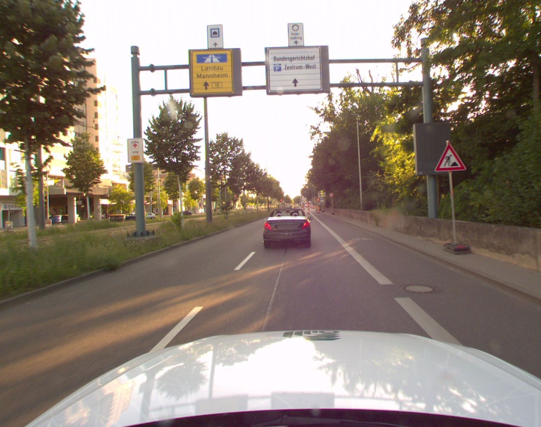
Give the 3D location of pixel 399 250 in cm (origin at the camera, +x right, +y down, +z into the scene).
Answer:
(404, 114, 1036)

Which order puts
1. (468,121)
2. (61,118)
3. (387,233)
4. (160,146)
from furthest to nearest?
(160,146) → (387,233) → (468,121) → (61,118)

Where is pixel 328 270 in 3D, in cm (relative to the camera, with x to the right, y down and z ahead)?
(134, 128, 772)

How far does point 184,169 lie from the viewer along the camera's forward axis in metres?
18.5

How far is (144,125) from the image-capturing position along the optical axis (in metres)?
18.0

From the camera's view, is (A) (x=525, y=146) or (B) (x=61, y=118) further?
(B) (x=61, y=118)

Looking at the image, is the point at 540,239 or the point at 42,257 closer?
the point at 540,239

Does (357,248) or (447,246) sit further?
(357,248)

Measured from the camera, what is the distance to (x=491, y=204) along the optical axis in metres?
8.34

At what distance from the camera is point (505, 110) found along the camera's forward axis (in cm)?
1202

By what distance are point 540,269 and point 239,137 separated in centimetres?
2442

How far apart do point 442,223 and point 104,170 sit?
27.2 metres

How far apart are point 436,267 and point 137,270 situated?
23.4 ft

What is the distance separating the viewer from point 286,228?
37.2 ft

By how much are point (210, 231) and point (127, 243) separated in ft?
23.7

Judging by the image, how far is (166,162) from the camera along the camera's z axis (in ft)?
59.5

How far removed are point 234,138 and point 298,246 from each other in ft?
57.0

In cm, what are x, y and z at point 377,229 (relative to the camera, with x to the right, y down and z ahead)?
(560, 80, 1744)

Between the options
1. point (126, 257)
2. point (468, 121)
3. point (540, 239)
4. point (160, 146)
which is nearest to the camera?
point (540, 239)

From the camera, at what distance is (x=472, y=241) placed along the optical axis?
8464 millimetres

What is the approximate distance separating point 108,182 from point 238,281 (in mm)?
84807

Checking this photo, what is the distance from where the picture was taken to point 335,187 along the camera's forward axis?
1928 inches

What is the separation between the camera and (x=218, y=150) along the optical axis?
2756 cm
